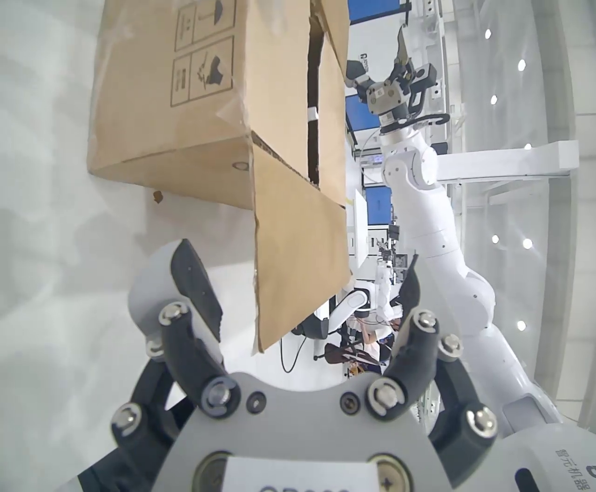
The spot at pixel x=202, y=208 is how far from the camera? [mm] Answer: 301 millimetres
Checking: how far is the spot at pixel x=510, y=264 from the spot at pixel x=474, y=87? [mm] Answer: 4096 millimetres
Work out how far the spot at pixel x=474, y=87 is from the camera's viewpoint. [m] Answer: 4.673 metres
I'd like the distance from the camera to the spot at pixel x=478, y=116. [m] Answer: 4.849 metres
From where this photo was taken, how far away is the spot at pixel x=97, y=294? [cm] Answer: 18.9 centimetres
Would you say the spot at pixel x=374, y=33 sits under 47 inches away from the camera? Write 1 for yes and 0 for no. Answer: 0
